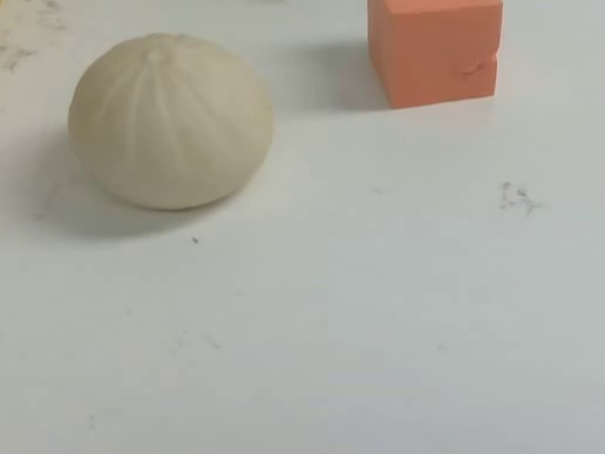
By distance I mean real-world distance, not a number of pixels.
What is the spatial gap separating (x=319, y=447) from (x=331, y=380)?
0.018 metres

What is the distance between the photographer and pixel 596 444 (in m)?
0.227

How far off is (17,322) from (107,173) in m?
0.042

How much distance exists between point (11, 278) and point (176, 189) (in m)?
0.045

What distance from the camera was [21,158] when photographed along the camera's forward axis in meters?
0.316

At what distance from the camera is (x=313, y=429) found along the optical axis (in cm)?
23.8

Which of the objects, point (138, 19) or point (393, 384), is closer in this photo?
point (393, 384)

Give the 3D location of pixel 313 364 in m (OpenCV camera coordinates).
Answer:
(0.003, 0.032, 0.251)

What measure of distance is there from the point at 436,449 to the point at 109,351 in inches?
3.21

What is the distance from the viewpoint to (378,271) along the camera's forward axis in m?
0.270

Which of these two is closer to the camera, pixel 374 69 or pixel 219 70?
pixel 219 70

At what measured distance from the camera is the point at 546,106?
312 millimetres

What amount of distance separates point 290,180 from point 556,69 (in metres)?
0.093

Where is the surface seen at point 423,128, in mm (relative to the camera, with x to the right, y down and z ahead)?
(35, -29, 309)

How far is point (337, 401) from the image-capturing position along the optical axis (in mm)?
243

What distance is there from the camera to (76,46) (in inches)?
13.86

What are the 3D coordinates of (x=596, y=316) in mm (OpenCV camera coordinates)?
(71, 22, 253)

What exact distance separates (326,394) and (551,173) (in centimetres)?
9.5

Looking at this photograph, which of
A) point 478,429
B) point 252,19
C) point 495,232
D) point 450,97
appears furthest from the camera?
point 252,19

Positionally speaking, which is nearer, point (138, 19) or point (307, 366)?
point (307, 366)

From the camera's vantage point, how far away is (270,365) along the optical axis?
0.252 metres

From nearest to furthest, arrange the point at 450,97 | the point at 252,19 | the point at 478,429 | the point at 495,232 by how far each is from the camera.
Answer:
the point at 478,429 < the point at 495,232 < the point at 450,97 < the point at 252,19

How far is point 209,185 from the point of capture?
0.281m
